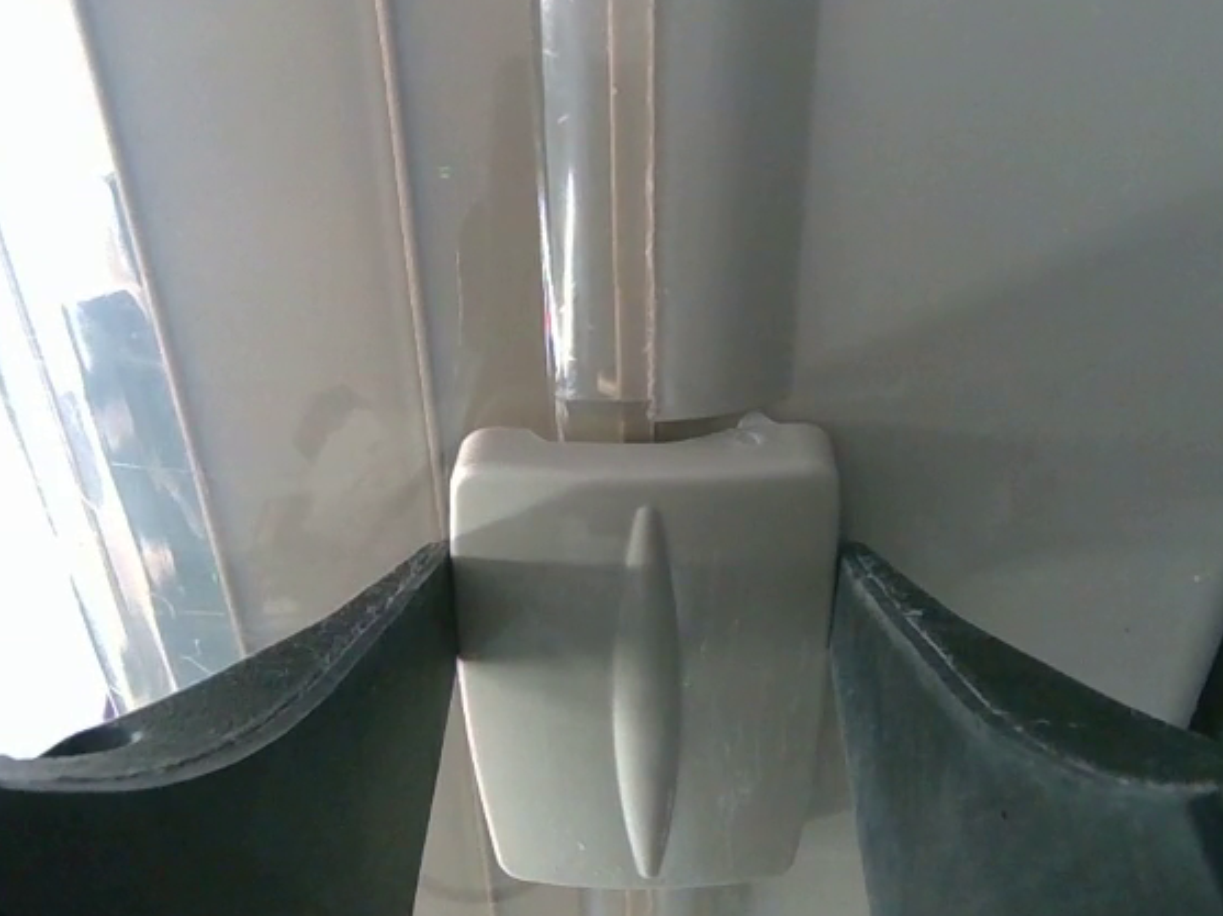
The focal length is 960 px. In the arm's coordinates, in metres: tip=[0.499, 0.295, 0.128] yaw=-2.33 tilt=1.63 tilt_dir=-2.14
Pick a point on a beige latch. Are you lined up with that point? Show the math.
Beige latch: at (644, 668)
Where the gripper would land if lowered straight down: (1056, 577)
Error right in the image ≈ -0.019 m
Error up in the image ≈ -0.006 m
Image right, in the arm's axes = (cos(yaw), sin(yaw)) = (cos(-2.33), sin(-2.33)) = (-0.688, -0.725)
Image up, in the arm's axes = (-sin(yaw), cos(yaw)) = (0.725, -0.688)
Move = error right * image right + error up * image up = -0.019 * (-0.688, -0.725) + (-0.006) * (0.725, -0.688) = (0.009, 0.018) m
Target = tip + move = (0.499, 0.295) + (0.009, 0.018) = (0.508, 0.313) m
Length of the move = sqrt(0.009^2 + 0.018^2) = 0.02012 m
Lined up (within 0.02 m)? 0.02012 >= 0.02, so no
